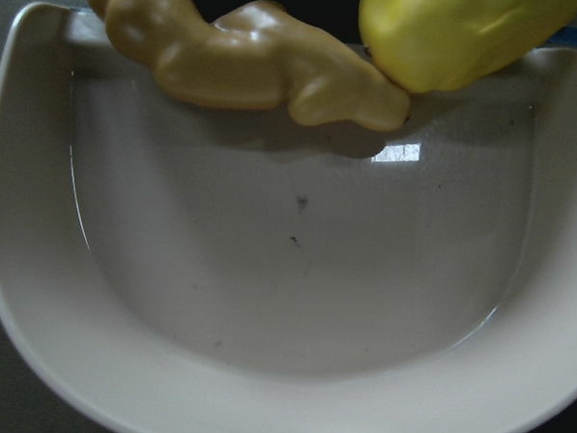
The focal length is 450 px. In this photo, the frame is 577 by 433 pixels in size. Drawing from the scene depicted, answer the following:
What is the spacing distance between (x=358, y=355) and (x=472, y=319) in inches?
2.06

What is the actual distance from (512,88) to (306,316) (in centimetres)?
14.0

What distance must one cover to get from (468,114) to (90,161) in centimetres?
16.8

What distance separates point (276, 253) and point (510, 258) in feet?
0.340

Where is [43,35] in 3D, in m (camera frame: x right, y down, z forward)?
(-0.100, -0.074, 0.186)

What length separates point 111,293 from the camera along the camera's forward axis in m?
0.184

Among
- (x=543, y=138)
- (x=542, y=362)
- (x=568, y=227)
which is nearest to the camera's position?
(x=542, y=362)

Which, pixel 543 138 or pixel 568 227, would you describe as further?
pixel 543 138

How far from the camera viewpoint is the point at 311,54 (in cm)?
16.5

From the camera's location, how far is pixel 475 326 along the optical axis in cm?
19.2

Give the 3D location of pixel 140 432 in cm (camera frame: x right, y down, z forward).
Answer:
(-4.6, 6.8, 14.0)

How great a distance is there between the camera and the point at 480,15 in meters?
0.156

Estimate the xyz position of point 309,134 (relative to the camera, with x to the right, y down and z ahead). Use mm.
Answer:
(9, -36, 201)

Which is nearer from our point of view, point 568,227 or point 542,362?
point 542,362

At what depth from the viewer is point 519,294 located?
0.626 ft

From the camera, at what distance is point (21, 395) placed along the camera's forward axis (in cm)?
18.0

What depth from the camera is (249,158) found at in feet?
0.650

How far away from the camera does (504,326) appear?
0.612ft

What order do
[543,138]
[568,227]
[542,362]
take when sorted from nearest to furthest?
[542,362]
[568,227]
[543,138]

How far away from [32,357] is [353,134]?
0.150 meters

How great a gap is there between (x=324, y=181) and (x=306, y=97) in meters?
0.042

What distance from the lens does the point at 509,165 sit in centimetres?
20.4
